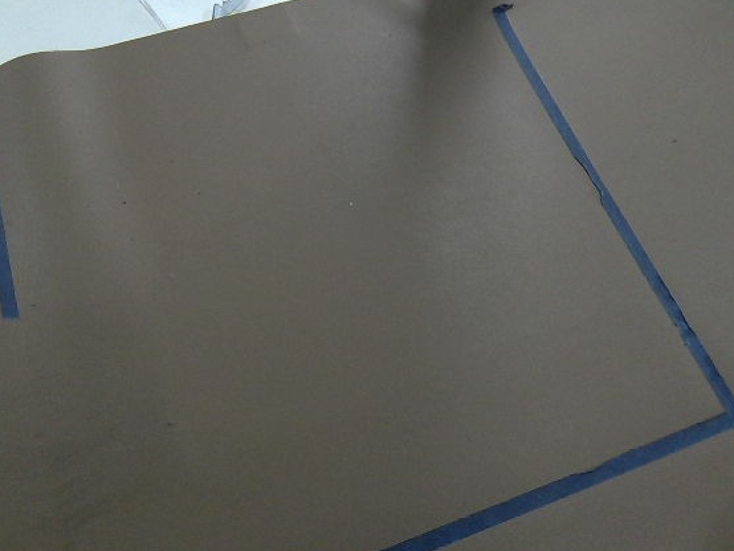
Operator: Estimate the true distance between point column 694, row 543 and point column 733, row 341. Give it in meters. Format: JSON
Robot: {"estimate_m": 0.13}
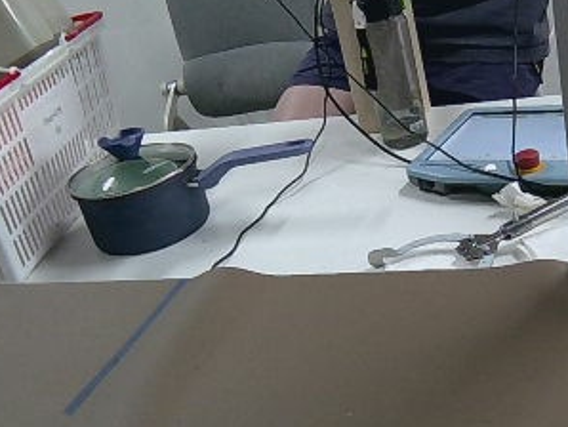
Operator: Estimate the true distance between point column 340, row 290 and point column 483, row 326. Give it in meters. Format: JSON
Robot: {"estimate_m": 0.15}
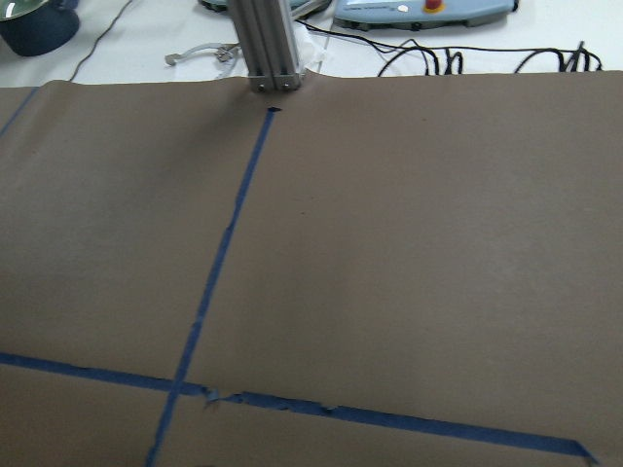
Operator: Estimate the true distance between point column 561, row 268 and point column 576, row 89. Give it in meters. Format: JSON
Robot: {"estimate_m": 0.23}
